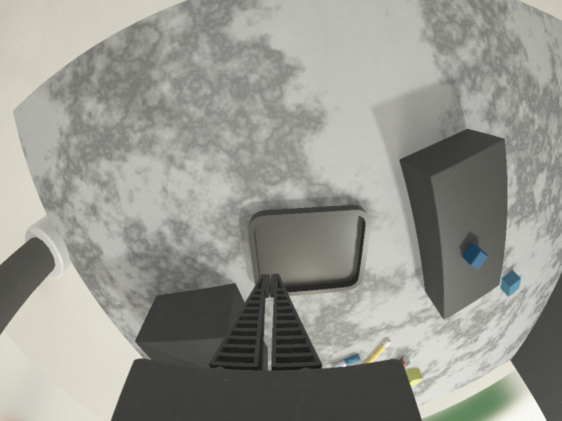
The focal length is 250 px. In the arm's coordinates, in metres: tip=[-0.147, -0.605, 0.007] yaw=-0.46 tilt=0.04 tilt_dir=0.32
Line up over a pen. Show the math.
Pen: at (378, 351)
Spot straight below the gripper: (270, 217)
Offset right in the image ≈ 0.167 m
Offset up in the image ≈ -0.267 m
Image right, in the arm's axes = (cos(yaw), sin(yaw)) = (cos(-0.46), sin(-0.46)) = (0.896, -0.444)
Image up, in the arm's axes = (-sin(yaw), cos(yaw)) = (0.444, 0.896)
Move = offset right × image right + offset up × image up = 0.167 × (0.896, -0.444) + (-0.267) × (0.444, 0.896) = (0.031, -0.313) m
Target = tip + move = (-0.147, -0.605) + (0.031, -0.313) = (-0.116, -0.918) m
Distance to move = √(0.031² + (-0.313)²) = 0.315 m
Lined up to begin with (within 0.02 m)? 0.315 ≥ 0.02, so no
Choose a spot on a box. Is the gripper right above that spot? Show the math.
Box: at (190, 325)
Spot straight below the gripper: (270, 217)
Offset right in the image ≈ -0.092 m
Offset up in the image ≈ -0.101 m
Image right, in the arm's axes = (cos(yaw), sin(yaw)) = (cos(-0.46), sin(-0.46)) = (0.896, -0.444)
Image up, in the arm's axes = (-sin(yaw), cos(yaw)) = (0.444, 0.896)
Move = offset right × image right + offset up × image up = -0.092 × (0.896, -0.444) + (-0.101) × (0.444, 0.896) = (-0.127, -0.050) m
Target = tip + move = (-0.147, -0.605) + (-0.127, -0.050) = (-0.274, -0.655) m
Distance to move = √((-0.127)² + (-0.050)²) = 0.136 m
Lined up (within 0.02 m)? 0.136 ≥ 0.02, so no
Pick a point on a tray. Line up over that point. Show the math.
Tray: at (311, 247)
Spot straight below the gripper: (270, 217)
Offset right in the image ≈ 0.042 m
Offset up in the image ≈ -0.045 m
Image right, in the arm's axes = (cos(yaw), sin(yaw)) = (cos(-0.46), sin(-0.46)) = (0.896, -0.444)
Image up, in the arm's axes = (-sin(yaw), cos(yaw)) = (0.444, 0.896)
Move = offset right × image right + offset up × image up = 0.042 × (0.896, -0.444) + (-0.045) × (0.444, 0.896) = (0.018, -0.059) m
Target = tip + move = (-0.147, -0.605) + (0.018, -0.059) = (-0.129, -0.664) m
Distance to move = √(0.018² + (-0.059)²) = 0.062 m
Lined up to begin with (within 0.02 m)? 0.062 ≥ 0.02, so no
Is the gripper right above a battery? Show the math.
Battery: at (347, 361)
Spot straight below the gripper: (270, 217)
Offset right in the image ≈ 0.112 m
Offset up in the image ≈ -0.280 m
Image right, in the arm's axes = (cos(yaw), sin(yaw)) = (cos(-0.46), sin(-0.46)) = (0.896, -0.444)
Image up, in the arm's axes = (-sin(yaw), cos(yaw)) = (0.444, 0.896)
Move = offset right × image right + offset up × image up = 0.112 × (0.896, -0.444) + (-0.280) × (0.444, 0.896) = (-0.024, -0.301) m
Target = tip + move = (-0.147, -0.605) + (-0.024, -0.301) = (-0.171, -0.906) m
Distance to move = √((-0.024)² + (-0.301)²) = 0.302 m
Lined up (within 0.02 m)? 0.302 ≥ 0.02, so no
